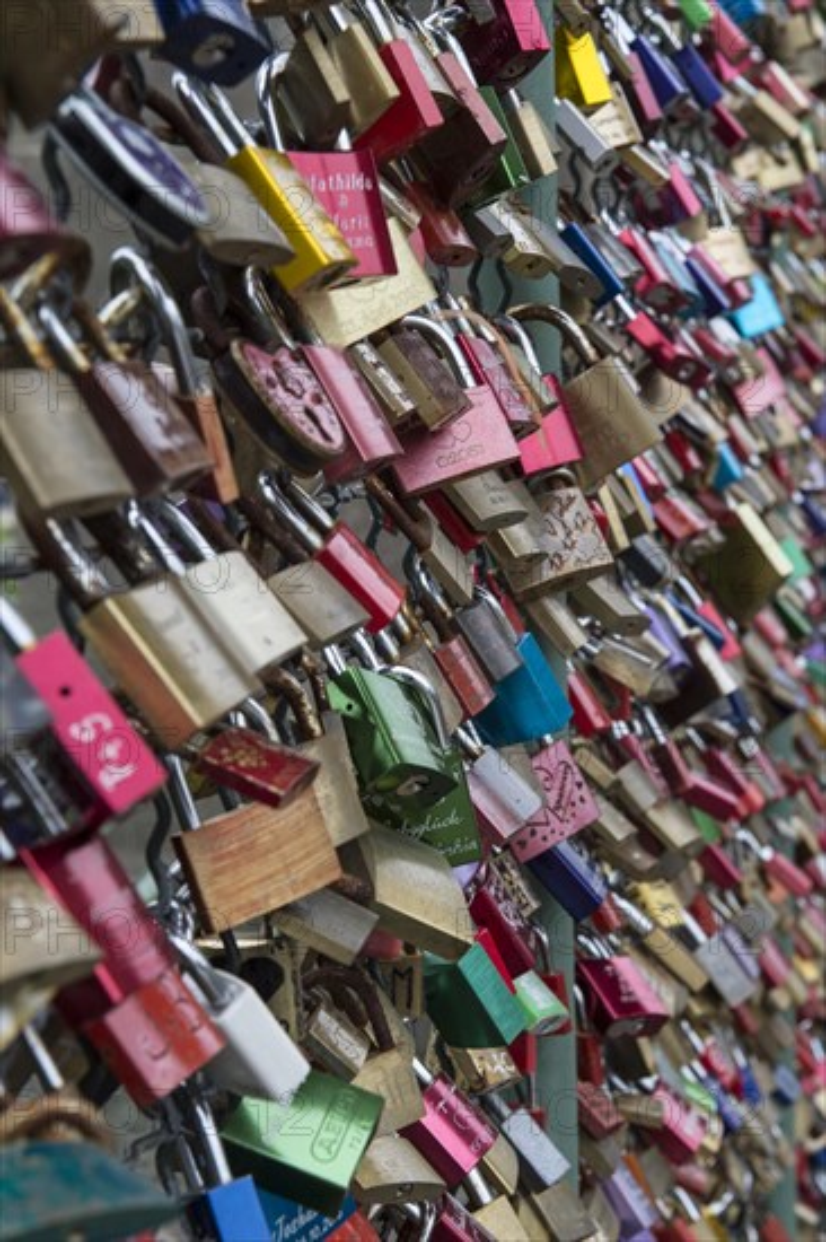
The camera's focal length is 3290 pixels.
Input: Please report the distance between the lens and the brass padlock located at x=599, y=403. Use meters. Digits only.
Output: 1.248
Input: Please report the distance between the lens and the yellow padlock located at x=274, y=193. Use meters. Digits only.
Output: 0.934
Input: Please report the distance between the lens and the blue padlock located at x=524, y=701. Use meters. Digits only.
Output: 1.175
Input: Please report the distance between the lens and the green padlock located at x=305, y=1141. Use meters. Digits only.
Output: 0.934
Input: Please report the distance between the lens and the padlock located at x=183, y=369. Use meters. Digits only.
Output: 0.874
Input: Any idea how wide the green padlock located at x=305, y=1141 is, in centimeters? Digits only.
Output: 4.4
